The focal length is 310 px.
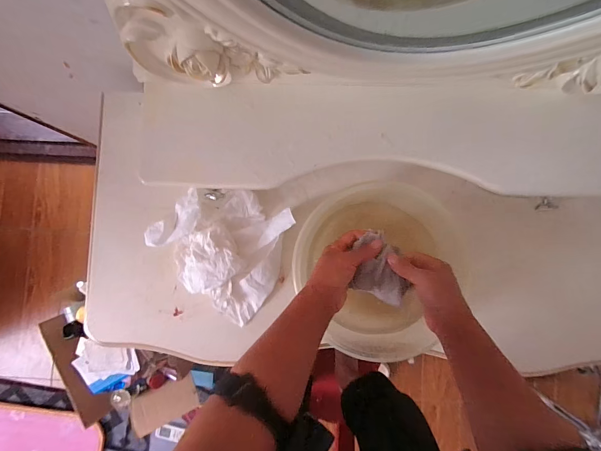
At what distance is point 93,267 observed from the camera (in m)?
0.541

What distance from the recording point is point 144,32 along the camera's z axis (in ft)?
1.063

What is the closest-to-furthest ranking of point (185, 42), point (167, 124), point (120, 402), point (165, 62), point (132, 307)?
1. point (185, 42)
2. point (165, 62)
3. point (167, 124)
4. point (132, 307)
5. point (120, 402)

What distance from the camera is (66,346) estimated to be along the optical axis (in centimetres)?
81.3

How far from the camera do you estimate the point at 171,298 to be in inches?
21.10

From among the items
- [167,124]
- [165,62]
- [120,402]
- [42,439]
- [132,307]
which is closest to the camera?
[165,62]

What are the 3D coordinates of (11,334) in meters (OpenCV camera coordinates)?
(-1.173, 0.440, 1.300)

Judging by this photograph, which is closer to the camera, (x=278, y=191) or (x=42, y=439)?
(x=278, y=191)

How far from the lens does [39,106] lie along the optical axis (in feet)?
2.631

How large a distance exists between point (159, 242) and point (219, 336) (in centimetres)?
19.6

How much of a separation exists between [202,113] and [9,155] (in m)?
1.321

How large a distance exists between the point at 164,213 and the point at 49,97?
2.000 feet

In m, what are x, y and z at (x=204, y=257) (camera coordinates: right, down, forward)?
(-0.151, 0.050, 0.496)

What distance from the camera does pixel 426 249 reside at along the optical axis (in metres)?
0.510

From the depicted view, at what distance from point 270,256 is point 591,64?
0.478 metres

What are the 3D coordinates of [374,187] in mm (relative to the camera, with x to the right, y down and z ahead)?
(117, -59, 479)

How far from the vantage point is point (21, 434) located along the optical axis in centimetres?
128.4

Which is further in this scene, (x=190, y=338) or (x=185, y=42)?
(x=190, y=338)

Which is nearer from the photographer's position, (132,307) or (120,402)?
(132,307)

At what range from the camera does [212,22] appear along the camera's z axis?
0.946ft

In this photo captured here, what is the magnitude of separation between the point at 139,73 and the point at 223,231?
0.848ft

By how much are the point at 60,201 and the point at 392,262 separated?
58.43 inches

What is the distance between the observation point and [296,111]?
47.6 cm
